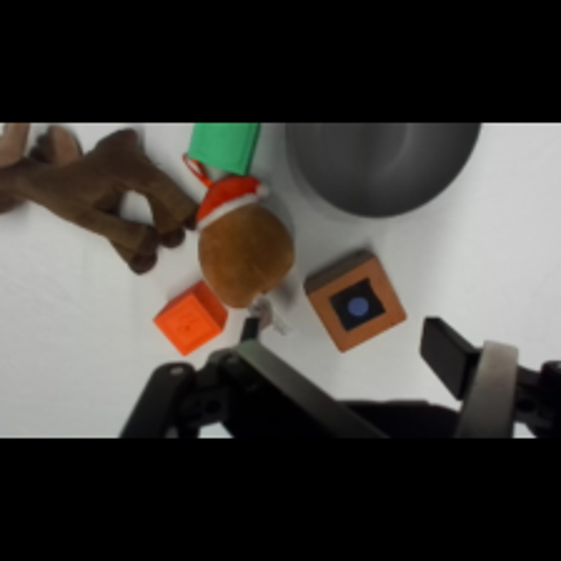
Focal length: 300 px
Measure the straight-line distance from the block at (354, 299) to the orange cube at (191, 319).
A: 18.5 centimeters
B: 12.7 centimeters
A
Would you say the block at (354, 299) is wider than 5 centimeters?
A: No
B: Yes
B
